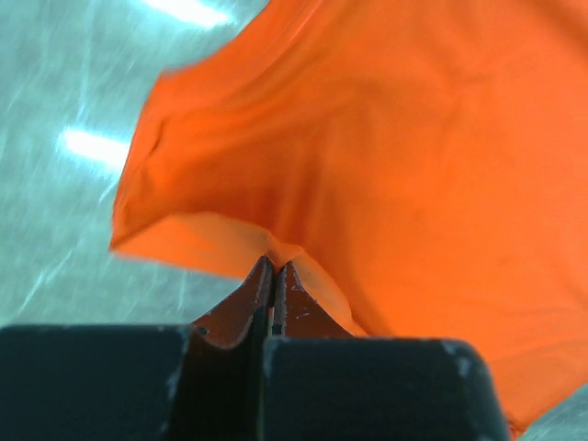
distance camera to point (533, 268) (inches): 14.1
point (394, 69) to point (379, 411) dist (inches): 10.5
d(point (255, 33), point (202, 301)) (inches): 8.5
